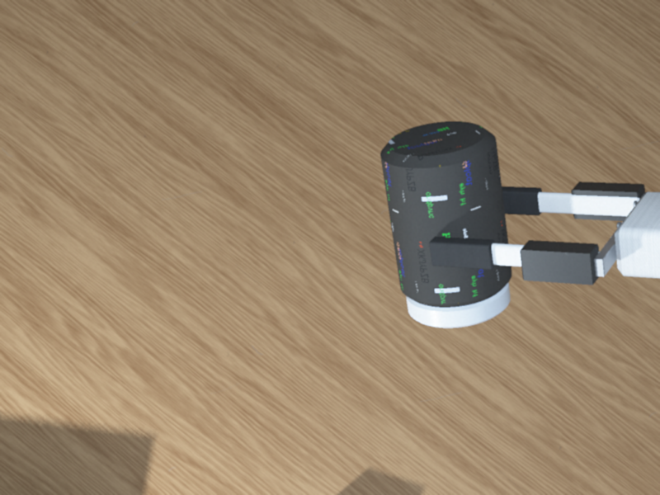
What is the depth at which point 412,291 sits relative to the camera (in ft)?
3.338

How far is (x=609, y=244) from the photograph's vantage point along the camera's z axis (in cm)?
94.0

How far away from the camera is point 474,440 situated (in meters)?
1.276

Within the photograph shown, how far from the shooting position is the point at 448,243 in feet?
3.192

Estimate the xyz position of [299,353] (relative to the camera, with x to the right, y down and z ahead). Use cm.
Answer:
(-2.6, 9.0, 129.8)

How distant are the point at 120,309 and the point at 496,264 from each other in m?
0.447

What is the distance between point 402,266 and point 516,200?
92mm

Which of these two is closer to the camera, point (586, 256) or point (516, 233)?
point (586, 256)

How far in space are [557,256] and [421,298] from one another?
4.60 inches

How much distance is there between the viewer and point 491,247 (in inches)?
37.91

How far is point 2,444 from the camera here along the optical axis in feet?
4.201

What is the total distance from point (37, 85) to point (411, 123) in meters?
0.334

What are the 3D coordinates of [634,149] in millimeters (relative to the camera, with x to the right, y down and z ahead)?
(266, -86, 1343)

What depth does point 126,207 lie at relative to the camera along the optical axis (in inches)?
52.55

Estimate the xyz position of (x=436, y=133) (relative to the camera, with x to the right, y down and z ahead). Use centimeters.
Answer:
(7.0, -7.5, 101.0)

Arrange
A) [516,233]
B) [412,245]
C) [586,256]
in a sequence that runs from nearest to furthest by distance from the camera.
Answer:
1. [586,256]
2. [412,245]
3. [516,233]

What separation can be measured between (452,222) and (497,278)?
0.183 feet

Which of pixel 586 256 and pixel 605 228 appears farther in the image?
pixel 605 228

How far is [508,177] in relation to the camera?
4.387 feet

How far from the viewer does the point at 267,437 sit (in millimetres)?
1279

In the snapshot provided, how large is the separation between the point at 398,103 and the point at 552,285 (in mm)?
211

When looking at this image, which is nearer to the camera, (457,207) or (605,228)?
(457,207)

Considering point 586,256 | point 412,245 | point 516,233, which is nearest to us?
point 586,256
